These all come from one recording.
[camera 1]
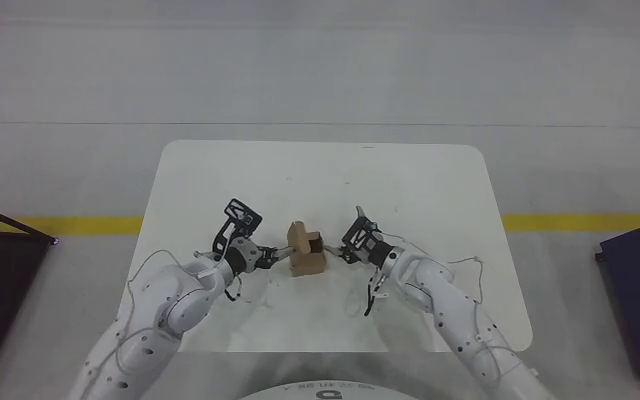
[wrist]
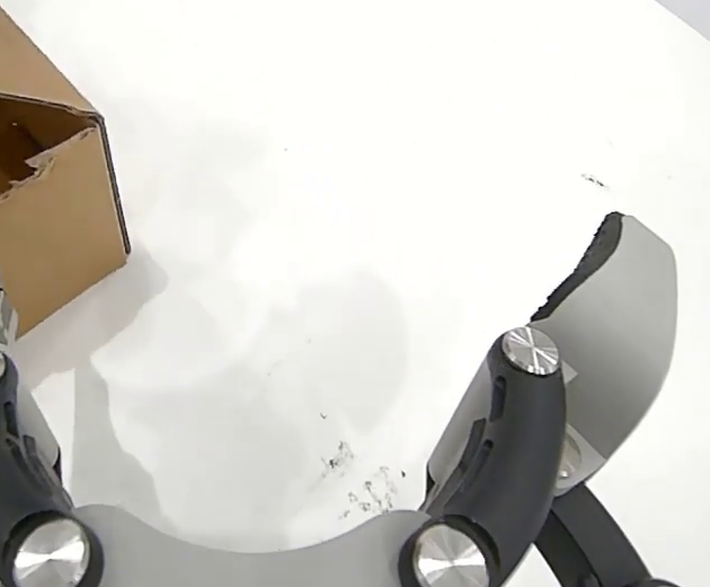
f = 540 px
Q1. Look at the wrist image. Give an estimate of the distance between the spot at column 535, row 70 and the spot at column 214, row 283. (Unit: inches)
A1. Going straight from the spot at column 535, row 70 to the spot at column 214, row 283 covers 7.8 inches.

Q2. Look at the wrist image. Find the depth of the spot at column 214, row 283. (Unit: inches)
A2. Measured from the camera, the spot at column 214, row 283 is 7.8 inches away.

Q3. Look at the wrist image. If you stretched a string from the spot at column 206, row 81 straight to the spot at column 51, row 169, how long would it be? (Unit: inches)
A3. Measured in 3D, the distance from the spot at column 206, row 81 to the spot at column 51, row 169 is 5.0 inches.

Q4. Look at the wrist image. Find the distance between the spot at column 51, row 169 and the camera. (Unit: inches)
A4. The distance between the lens and the spot at column 51, row 169 is 4.7 inches.

